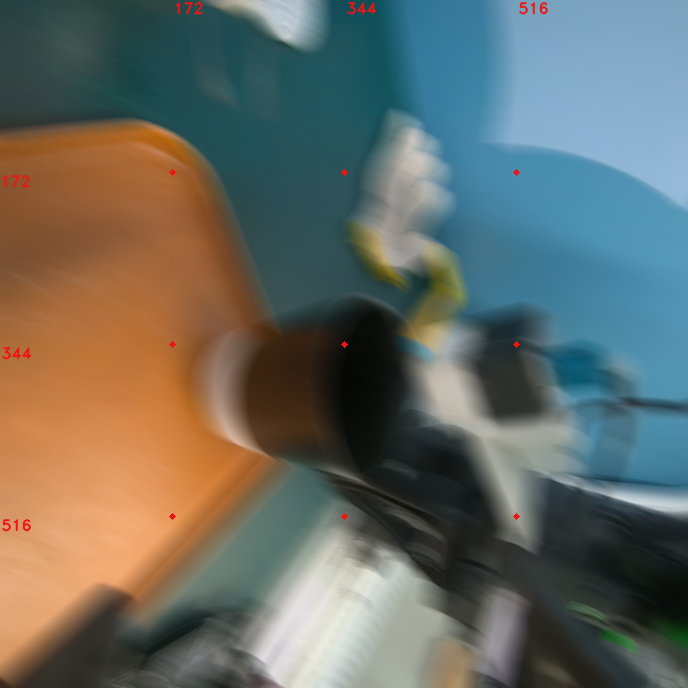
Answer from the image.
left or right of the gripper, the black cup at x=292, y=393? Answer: left
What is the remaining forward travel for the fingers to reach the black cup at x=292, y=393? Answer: 10.1 centimetres
